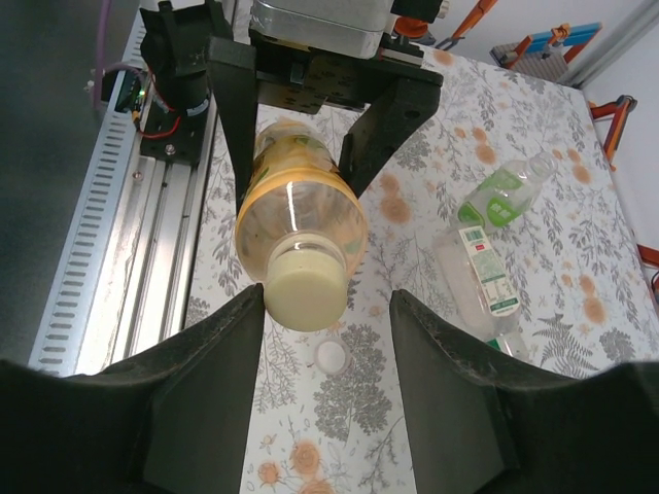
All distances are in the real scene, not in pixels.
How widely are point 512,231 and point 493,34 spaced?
1.450 feet

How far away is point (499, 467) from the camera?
0.194 ft

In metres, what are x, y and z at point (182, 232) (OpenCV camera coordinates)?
(-0.173, -0.016, 0.471)

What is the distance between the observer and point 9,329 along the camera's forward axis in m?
0.38

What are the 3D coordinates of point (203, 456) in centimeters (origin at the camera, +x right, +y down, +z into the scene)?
(-2.5, 4.1, 7.9)

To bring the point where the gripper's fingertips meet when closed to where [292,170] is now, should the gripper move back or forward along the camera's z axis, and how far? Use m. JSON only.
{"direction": "forward", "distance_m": 0.032}

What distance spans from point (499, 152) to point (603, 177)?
231mm

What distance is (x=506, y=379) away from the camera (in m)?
0.07

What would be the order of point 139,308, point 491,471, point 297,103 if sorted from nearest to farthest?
point 491,471
point 297,103
point 139,308

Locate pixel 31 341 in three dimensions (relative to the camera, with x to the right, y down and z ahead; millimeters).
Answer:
(-286, 91, 383)

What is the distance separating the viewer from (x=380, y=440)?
0.44 metres

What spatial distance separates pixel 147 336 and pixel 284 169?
1.025ft

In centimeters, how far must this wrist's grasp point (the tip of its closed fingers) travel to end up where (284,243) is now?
2.6

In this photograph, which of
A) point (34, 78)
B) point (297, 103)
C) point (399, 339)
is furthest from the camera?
point (34, 78)

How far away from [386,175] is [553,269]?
294 millimetres

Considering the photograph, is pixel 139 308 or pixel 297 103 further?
pixel 139 308

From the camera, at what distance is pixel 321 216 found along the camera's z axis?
17.3 centimetres

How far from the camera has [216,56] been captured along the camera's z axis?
0.543 ft

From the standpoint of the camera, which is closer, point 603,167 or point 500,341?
point 500,341

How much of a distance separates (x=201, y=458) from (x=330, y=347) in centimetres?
39.5

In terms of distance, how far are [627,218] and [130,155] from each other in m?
0.82

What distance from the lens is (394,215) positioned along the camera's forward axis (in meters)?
0.57

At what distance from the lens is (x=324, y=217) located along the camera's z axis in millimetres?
173

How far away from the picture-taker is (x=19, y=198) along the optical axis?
0.43 metres

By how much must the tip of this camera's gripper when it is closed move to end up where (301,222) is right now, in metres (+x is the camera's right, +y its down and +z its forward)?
(-0.011, -0.029, 0.021)

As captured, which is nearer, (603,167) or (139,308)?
(139,308)

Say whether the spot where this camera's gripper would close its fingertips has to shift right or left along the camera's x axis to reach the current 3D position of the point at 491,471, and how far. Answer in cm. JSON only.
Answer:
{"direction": "right", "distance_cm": 2.7}
